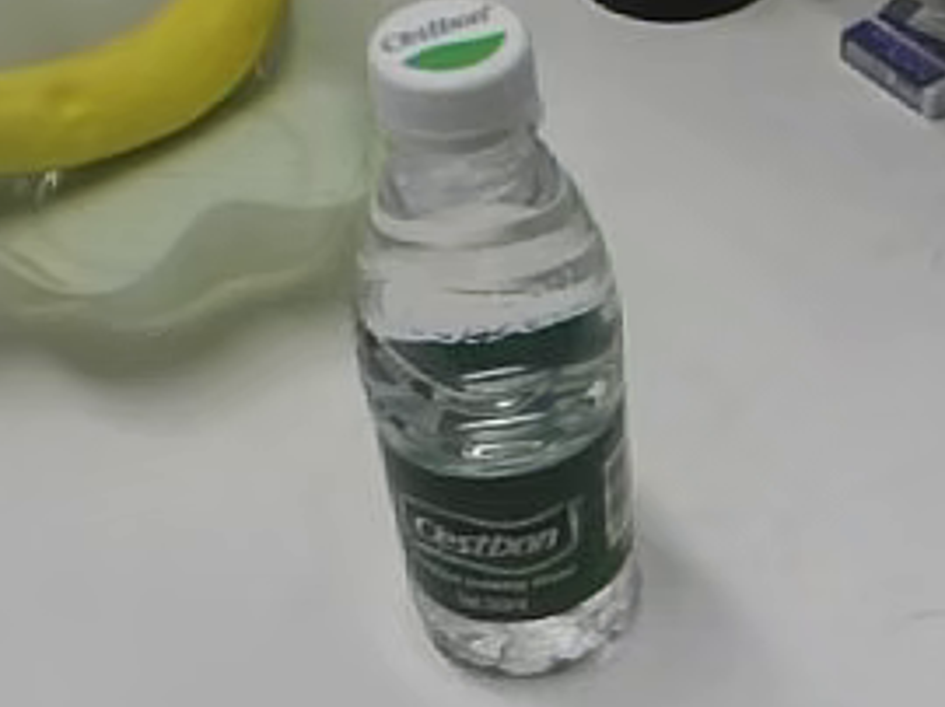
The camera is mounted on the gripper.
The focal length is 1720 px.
Could you tell me the width of the bottle at pixel column 484, row 274 (centimetres)? Leave out the unit. 5.6
Do you think the banana at pixel column 89, row 106 or the bottle at pixel column 484, row 274 is closer to the camera? bottle
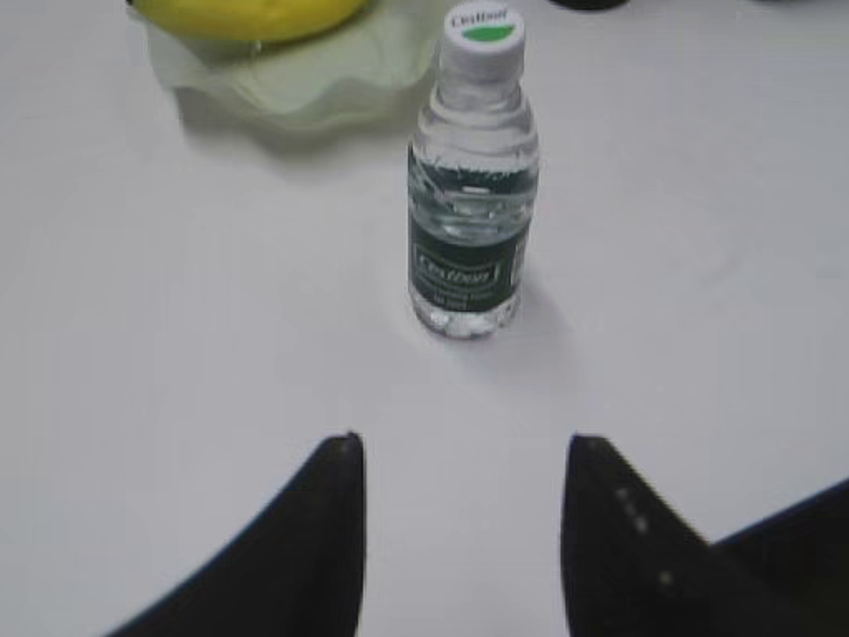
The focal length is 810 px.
Do you think the banana at pixel column 309, row 5 or the bottle at pixel column 475, row 148 is closer to the camera? bottle
